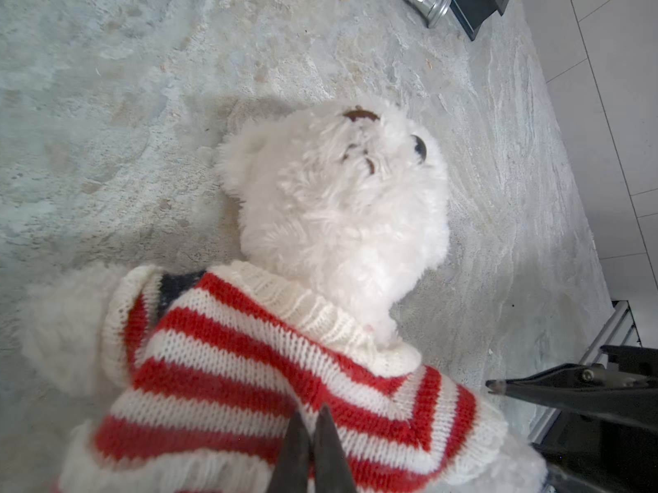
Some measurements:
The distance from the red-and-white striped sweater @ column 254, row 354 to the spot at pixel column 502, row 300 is 32.6 cm.
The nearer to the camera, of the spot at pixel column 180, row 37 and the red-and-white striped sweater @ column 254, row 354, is the red-and-white striped sweater @ column 254, row 354.
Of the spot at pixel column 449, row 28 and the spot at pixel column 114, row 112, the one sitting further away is the spot at pixel column 449, row 28.
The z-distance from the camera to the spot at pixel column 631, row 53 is 49.7 cm.
